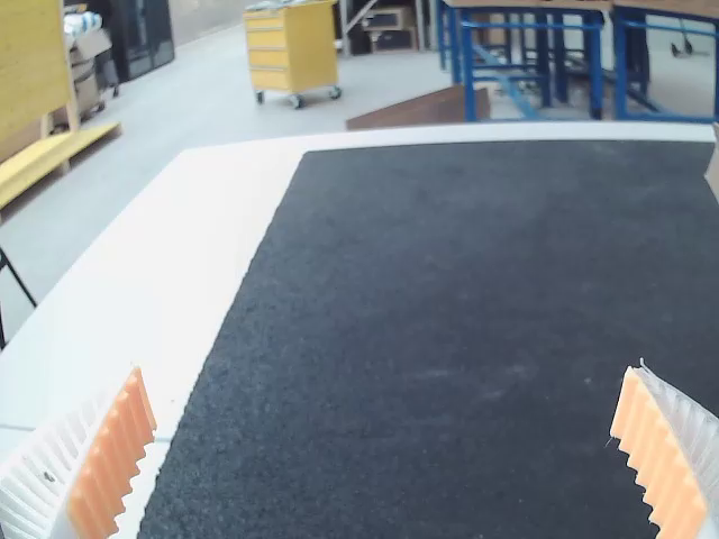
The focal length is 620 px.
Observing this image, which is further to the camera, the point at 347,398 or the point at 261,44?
the point at 261,44

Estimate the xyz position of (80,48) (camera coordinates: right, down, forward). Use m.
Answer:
(-3.203, -2.419, 5.271)

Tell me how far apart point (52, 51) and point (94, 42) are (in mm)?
1300

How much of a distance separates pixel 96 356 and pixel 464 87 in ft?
9.303

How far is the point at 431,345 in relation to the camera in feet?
1.553

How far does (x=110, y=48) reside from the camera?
6.180 meters

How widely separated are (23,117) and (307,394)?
495.7cm

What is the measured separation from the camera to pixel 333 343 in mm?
486

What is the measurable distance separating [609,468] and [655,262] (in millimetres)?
287

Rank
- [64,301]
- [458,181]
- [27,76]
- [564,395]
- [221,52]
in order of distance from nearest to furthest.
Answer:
[564,395] < [64,301] < [458,181] < [27,76] < [221,52]

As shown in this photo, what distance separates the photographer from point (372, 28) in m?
7.171

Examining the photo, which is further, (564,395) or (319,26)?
(319,26)

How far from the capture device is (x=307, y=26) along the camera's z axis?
185.56 inches

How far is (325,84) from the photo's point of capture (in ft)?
16.538

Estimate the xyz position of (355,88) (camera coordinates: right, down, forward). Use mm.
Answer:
(-291, -1753, 5421)

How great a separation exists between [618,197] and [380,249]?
1.018 ft

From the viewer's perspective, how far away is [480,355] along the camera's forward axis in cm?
45.5

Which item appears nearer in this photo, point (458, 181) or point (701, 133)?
point (458, 181)

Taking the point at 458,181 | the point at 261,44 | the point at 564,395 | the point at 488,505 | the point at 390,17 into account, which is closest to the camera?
the point at 488,505

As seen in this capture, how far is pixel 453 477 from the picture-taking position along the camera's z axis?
1.146 ft

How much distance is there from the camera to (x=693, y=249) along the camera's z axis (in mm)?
576

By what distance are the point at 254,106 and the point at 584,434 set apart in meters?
5.248

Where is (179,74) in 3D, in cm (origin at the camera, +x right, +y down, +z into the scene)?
(-285.8, -282.7, 765.8)
